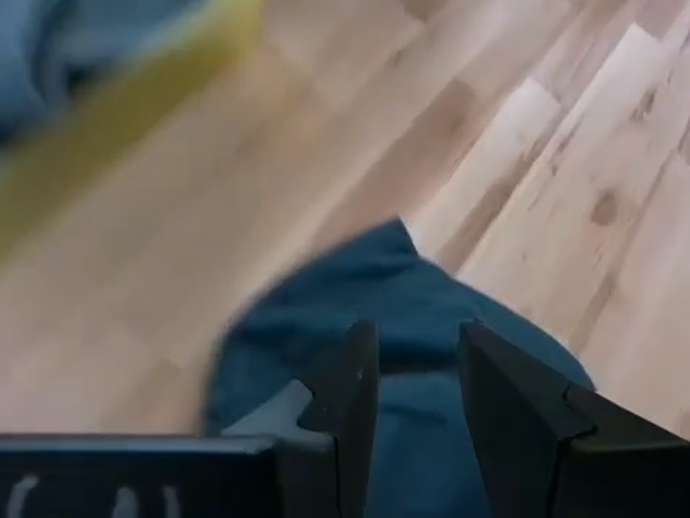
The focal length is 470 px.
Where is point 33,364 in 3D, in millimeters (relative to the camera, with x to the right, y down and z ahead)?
(-154, 53, 243)

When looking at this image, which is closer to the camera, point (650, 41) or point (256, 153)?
point (256, 153)

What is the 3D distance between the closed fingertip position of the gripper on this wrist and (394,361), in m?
0.126

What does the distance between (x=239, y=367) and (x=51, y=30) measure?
170 mm

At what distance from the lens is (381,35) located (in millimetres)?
349

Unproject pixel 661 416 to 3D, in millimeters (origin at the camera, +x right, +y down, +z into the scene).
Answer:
(215, 107, 296)

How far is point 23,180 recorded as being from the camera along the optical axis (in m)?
0.268

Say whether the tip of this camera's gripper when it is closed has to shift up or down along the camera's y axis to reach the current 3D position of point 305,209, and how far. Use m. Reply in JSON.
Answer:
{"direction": "up", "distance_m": 0.051}

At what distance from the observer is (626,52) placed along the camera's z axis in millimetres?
398

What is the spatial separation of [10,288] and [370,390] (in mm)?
244

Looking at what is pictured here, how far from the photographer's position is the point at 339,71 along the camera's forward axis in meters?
0.332

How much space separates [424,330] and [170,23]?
210 millimetres

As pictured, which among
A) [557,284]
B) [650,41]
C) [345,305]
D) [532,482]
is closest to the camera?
[532,482]

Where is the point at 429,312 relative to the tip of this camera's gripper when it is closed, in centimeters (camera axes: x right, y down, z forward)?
(2.6, 0.9, 14.0)

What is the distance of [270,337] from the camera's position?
0.800 ft

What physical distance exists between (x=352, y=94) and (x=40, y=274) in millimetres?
218

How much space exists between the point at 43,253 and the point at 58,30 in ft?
0.370

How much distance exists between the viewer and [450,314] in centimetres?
24.8

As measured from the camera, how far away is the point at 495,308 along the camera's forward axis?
28.7cm

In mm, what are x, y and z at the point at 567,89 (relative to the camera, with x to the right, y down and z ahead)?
(183, -140, 370)

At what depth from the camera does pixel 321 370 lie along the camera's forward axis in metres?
0.078

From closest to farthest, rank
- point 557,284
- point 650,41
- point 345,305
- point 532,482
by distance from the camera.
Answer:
point 532,482
point 345,305
point 557,284
point 650,41

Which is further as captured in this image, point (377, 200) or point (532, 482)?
point (377, 200)

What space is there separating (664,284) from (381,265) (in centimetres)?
22.8

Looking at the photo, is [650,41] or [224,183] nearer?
[224,183]

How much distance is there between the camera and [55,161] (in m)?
0.274

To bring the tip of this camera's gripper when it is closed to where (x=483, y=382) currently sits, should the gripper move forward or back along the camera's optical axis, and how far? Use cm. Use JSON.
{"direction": "back", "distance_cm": 2.2}
